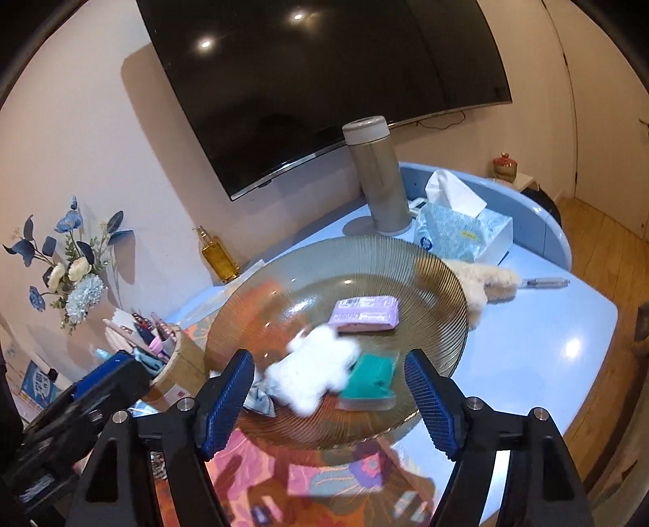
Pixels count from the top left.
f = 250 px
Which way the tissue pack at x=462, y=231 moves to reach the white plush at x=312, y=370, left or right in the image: left.
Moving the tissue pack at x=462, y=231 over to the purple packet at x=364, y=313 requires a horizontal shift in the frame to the left.
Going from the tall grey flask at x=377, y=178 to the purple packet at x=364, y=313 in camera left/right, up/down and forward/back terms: 35 mm left, 202 mm down and 71 mm back.
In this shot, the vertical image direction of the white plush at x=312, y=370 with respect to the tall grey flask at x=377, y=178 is down.
